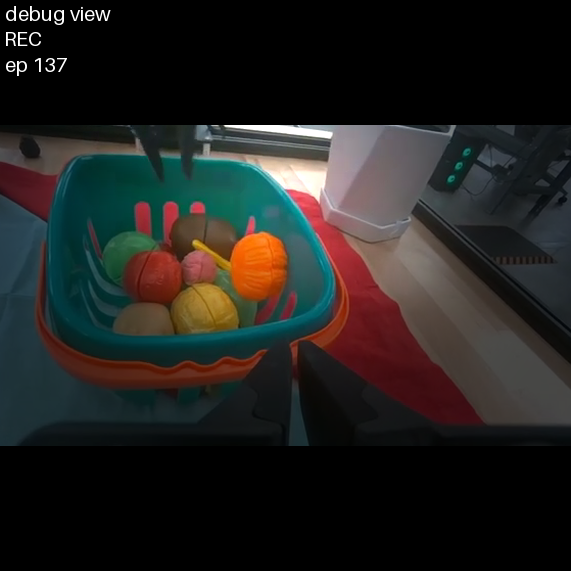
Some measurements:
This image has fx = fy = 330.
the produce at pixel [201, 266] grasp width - 2.6 centimeters.
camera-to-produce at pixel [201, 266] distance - 26.3 centimeters.
